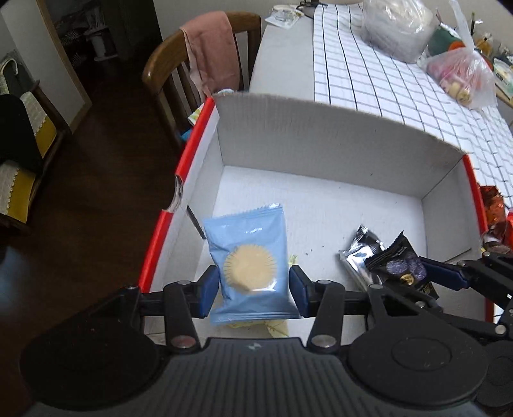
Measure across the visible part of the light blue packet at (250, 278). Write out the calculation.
Actual size ~ 7.2 cm
Edge pixels: (246, 211), (254, 320)
Apparent size = sqrt((254 - 246)**2 + (320 - 211)**2) = 109 px
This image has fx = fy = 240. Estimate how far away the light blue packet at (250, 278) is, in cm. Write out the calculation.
Distance = focal length * actual size / apparent size = 240 * 7.2 / 109 = 15.9 cm
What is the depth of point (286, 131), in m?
0.227
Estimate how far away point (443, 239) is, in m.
0.210
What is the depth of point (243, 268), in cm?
14.4
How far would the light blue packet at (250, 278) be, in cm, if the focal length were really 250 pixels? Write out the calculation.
Distance = focal length * actual size / apparent size = 250 * 7.2 / 109 = 16.5 cm
